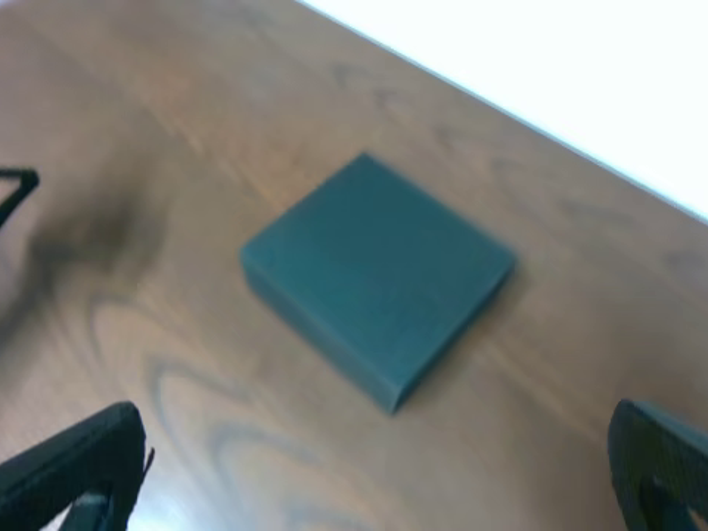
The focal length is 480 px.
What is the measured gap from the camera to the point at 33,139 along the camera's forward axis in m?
0.641

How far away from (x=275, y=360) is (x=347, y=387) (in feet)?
0.257

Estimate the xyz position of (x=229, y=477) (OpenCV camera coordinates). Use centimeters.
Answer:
(-11.1, 18.9, 43.0)

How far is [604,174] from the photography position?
24.72 inches

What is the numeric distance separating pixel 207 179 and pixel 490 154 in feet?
1.229

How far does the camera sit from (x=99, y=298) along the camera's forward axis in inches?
20.51

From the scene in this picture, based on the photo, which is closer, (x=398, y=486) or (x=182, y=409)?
(x=398, y=486)

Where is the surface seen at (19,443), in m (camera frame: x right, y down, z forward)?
(-0.305, 0.162, 0.443)

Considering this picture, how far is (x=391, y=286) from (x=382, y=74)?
0.423m

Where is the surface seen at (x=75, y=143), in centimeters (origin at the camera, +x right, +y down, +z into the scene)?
(-36.7, -16.1, 63.8)

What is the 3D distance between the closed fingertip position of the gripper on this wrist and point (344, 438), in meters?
0.376

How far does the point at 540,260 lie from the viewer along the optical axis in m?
0.555

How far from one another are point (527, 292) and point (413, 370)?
20.5cm

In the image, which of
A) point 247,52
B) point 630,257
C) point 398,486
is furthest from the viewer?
point 247,52

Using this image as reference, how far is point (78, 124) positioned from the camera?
65.6 centimetres

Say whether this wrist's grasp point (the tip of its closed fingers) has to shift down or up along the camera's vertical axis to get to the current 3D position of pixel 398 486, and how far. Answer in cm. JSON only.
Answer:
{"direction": "down", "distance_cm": 16.3}

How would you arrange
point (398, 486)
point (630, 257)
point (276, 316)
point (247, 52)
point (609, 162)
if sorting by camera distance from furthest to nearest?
point (247, 52)
point (609, 162)
point (630, 257)
point (276, 316)
point (398, 486)

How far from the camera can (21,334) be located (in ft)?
1.637

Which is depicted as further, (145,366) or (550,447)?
(145,366)

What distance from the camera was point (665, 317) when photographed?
1.700 ft

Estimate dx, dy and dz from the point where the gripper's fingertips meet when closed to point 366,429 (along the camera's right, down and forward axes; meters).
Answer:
(0.009, 0.121, 0.358)

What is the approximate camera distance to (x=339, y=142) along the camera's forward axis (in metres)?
0.648

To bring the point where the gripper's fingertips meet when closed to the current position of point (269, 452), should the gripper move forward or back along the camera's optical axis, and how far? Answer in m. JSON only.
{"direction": "forward", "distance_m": 0.347}

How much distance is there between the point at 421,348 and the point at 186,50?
2.009ft

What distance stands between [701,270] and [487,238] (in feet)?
0.968

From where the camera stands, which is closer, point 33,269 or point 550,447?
point 550,447

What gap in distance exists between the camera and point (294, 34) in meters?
0.773
